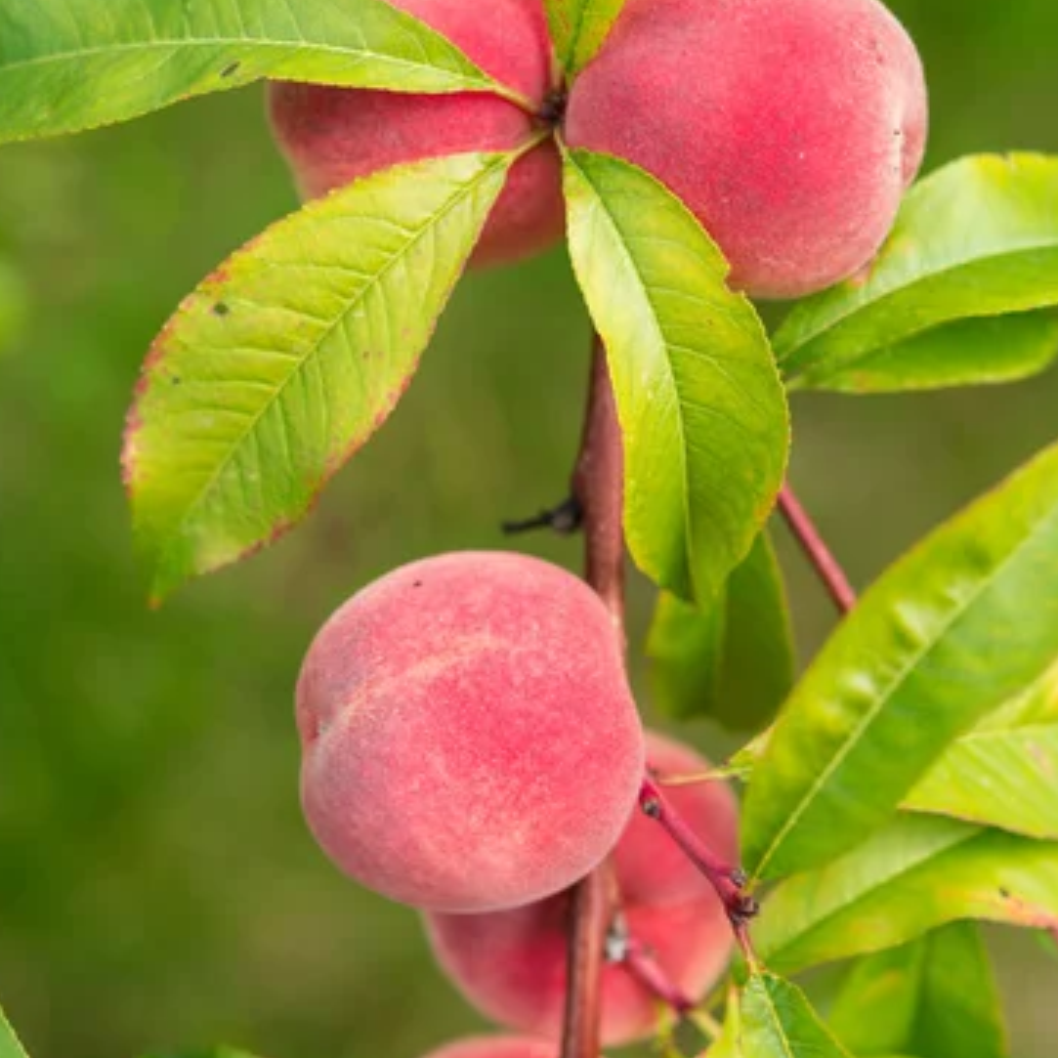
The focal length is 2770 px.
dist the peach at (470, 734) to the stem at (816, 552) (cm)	11
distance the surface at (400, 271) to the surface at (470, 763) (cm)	8
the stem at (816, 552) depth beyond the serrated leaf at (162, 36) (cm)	9
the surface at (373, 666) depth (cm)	49
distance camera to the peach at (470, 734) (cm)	48
